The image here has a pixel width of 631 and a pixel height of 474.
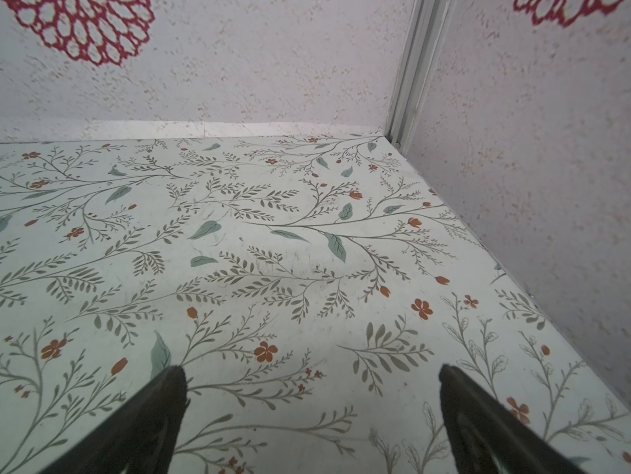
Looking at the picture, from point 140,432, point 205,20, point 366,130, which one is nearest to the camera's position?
point 140,432

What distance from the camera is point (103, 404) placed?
0.510ft

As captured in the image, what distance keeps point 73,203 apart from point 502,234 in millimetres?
484

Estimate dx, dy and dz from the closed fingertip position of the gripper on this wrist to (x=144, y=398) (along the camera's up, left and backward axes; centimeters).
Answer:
(0.5, 4.7, 2.0)

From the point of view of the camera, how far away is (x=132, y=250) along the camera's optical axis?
9.28 inches

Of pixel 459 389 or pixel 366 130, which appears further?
pixel 366 130

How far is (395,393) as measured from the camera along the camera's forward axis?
172mm

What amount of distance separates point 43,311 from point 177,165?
20.3 cm

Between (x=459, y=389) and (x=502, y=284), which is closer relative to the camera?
(x=459, y=389)

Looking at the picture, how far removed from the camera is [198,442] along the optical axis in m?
0.147

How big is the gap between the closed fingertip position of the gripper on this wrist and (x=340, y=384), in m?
0.090

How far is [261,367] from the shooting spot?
0.578 feet

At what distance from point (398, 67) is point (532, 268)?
1.148 ft

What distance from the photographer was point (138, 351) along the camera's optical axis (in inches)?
6.97

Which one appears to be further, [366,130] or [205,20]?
[366,130]

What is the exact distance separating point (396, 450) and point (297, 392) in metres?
0.063

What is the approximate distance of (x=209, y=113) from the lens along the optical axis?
426 millimetres

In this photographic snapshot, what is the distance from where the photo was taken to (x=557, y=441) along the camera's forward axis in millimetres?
161

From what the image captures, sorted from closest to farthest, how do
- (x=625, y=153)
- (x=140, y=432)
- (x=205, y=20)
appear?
(x=140, y=432), (x=625, y=153), (x=205, y=20)

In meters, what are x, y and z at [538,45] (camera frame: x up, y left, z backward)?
(0.182, -0.227, -0.265)

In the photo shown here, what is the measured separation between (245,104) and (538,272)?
0.452 metres

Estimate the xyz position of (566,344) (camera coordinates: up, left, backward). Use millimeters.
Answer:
(-76, -192, -205)

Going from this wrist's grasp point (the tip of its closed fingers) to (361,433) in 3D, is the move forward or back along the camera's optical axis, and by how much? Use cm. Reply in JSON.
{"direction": "forward", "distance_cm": 6.1}

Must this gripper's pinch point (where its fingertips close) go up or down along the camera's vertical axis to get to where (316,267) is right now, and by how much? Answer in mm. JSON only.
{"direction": "up", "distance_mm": 23}

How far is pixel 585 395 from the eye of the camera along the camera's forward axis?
180 millimetres

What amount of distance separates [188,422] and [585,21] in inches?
16.53

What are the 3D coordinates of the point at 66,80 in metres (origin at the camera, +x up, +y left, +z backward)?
(0.204, 0.345, -0.358)
